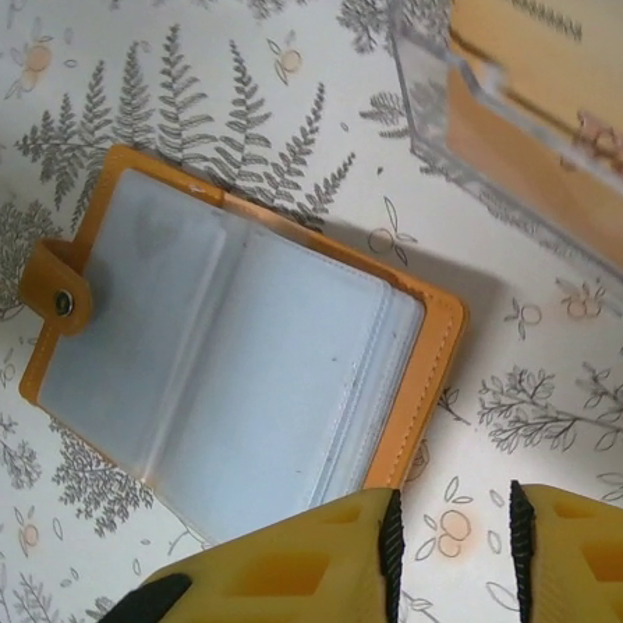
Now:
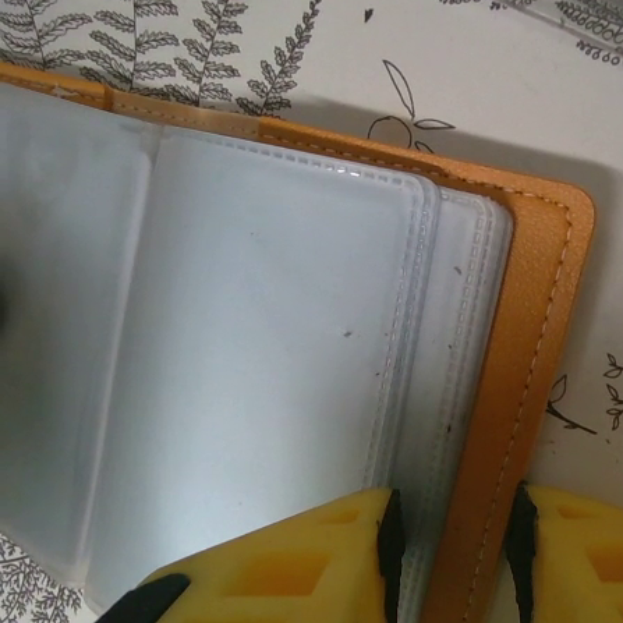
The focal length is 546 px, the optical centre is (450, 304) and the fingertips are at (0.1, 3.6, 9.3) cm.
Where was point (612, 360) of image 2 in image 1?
[484, 383]
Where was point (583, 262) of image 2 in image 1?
[455, 339]
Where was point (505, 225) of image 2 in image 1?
[420, 313]
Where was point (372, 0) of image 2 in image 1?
[383, 163]
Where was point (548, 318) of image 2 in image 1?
[435, 368]
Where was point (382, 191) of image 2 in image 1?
[364, 285]
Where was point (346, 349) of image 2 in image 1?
[331, 367]
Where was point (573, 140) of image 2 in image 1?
[479, 259]
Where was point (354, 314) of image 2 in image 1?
[339, 350]
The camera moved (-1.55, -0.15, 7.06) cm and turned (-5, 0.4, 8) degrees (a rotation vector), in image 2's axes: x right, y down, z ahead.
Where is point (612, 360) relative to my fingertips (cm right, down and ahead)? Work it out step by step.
Same point in image 1: (484, 383)
Lens distortion: small
Corrected for the turn = (484, 383) rotated by (5, -0.4, -8) degrees = (487, 330)
Shift in x = 487 - 612 = -125 px
Pixels from centre = 487 - 450 = 37 px
Depth = (focal length * move right - pixels from centre * move ahead) / shift = (546 * (-1.55) - 37 * 7.06) / (-125) = (-846.3 - 261.22) / (-125) = -1107.52 / (-125) = 8.9 cm
Right of the camera = (x - centre x) * depth / focal length = (612 - 450) * 8.9 / 546 = 2.6 cm
Down from the camera = (y - centre y) * depth / focal length = (360 - 304) * 8.9 / 546 = 0.9 cm
Offset = (right, down, depth) - fingertips = (2.6, 0.9, 8.9) - (0.1, 3.6, 9.3) = (2.5, -2.7, -0.4) cm
Between the fingers? no
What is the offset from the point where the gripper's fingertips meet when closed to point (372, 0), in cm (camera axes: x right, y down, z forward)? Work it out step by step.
Same point in image 1: (383, 163)
Lens distortion: small
Corrected for the turn = (383, 163) rotated by (5, -0.4, -8) degrees = (354, 122)
Shift in y = 122 - 0 = 122 px
Pixels from centre = 122 - 304 = -182 px
Depth = (focal length * move down - pixels from centre * move ahead) / shift = (546 * (-0.15) - (-182) * 7.06) / 122 = (-81.9 - (-1284.92)) / 122 = 1203.02 / 122 = 9.9 cm
Right of the camera = (x - centre x) * depth / focal length = (372 - 450) * 9.9 / 546 = -1.4 cm
Down from the camera = (y - centre y) * depth / focal length = (0 - 304) * 9.9 / 546 = -5.5 cm
Offset = (right, down, depth) - fingertips = (-1.4, -5.5, 9.9) - (0.1, 3.6, 9.3) = (-1.5, -9.1, 0.6) cm
Between the fingers? no
